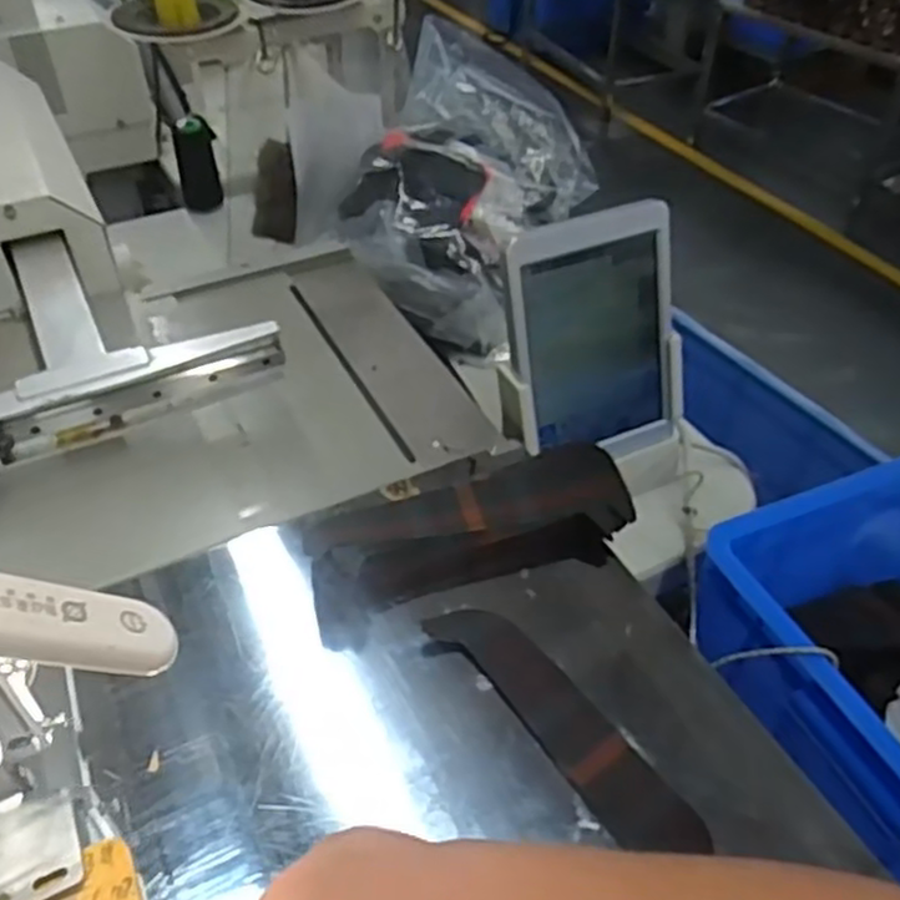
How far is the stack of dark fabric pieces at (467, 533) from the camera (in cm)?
53.0
